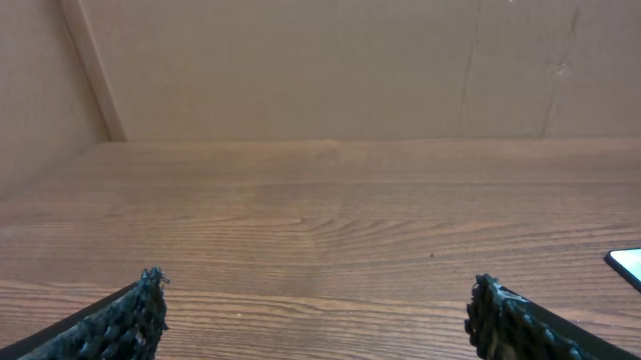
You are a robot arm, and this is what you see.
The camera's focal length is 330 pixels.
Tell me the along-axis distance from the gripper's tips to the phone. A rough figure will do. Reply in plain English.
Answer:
I'd say 17cm.
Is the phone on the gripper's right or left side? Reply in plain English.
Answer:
For the phone, it's right.
